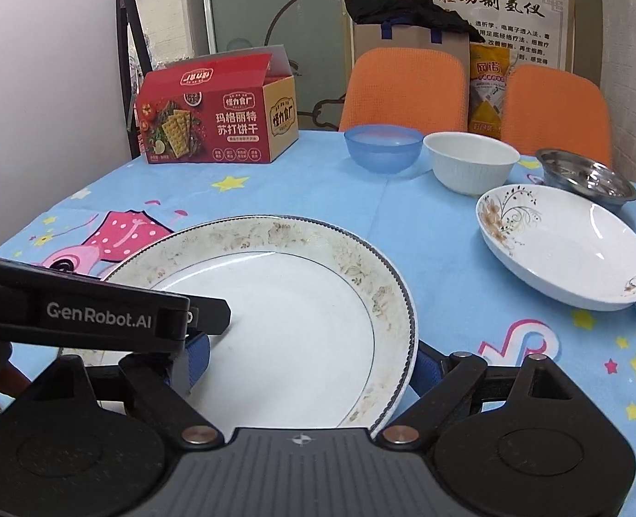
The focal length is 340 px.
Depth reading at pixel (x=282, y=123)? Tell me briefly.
The camera depth at pixel (x=282, y=123) is 470mm.
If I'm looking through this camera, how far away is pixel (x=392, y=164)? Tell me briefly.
Pixel (x=392, y=164) has a depth from the camera of 383mm.
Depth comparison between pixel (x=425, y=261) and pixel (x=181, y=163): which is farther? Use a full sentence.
Between pixel (x=181, y=163) and pixel (x=425, y=261), the one that lies farther from the camera is pixel (x=181, y=163).
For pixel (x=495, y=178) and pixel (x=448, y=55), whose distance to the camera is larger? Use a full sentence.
Between pixel (x=495, y=178) and pixel (x=448, y=55), the one lying at greater depth is pixel (x=448, y=55).
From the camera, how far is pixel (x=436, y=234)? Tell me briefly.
The depth of pixel (x=436, y=234) is 290mm.
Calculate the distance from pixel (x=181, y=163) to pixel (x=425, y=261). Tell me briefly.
distance from pixel (x=181, y=163) to pixel (x=425, y=261) is roughly 400mm
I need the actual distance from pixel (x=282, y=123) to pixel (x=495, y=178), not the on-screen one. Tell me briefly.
The real-world distance between pixel (x=282, y=123) and pixel (x=495, y=178) is approximately 303mm.
